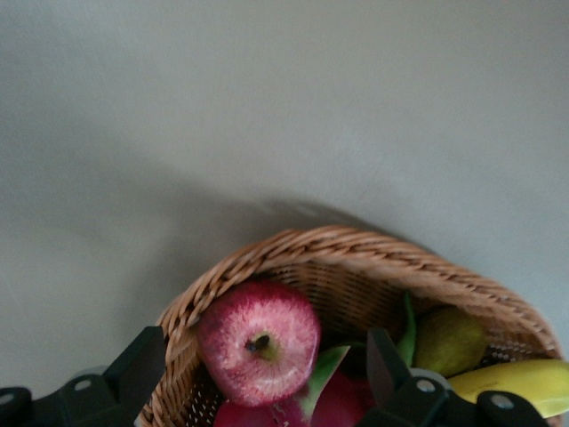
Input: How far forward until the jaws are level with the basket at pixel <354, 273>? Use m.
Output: 0.12 meters
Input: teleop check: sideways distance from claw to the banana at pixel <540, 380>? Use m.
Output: 0.19 meters right
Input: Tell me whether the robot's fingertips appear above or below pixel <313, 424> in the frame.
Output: above
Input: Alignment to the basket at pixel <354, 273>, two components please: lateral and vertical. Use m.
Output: 0.07 meters right, 0.01 meters up
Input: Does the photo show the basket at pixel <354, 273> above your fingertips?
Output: yes
